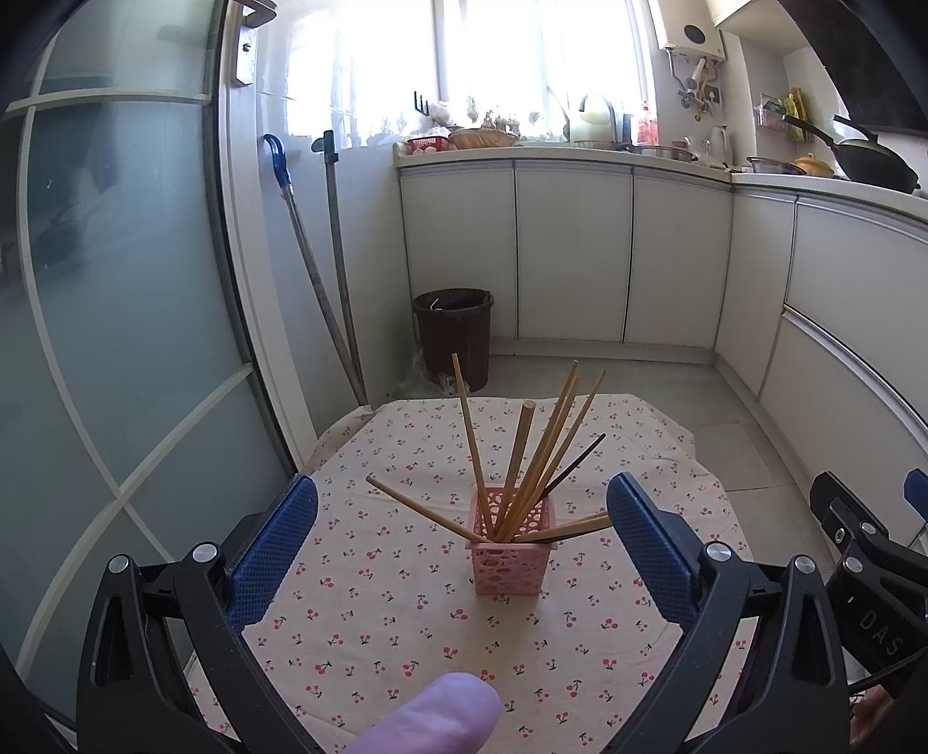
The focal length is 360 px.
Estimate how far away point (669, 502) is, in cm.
39.9
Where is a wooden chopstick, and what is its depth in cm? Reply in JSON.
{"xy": [465, 532], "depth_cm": 26.6}
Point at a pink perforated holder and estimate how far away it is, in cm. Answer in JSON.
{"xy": [504, 569], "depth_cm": 29.3}
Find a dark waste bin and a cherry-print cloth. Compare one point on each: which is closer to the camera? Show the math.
Dark waste bin: pixel (452, 318), depth ~ 102.6 cm
Cherry-print cloth: pixel (375, 611), depth ~ 30.7 cm
Comparison: 30.7 < 102.6
Answer: cherry-print cloth
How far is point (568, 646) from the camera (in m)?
0.259
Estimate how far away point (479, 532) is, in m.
0.317
